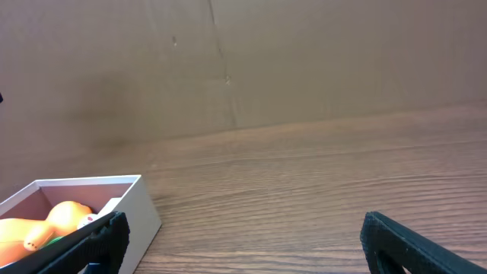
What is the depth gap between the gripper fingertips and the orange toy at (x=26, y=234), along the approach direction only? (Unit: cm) 16.0
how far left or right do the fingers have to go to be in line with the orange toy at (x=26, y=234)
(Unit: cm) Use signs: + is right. -27.8
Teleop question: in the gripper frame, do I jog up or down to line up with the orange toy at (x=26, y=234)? down
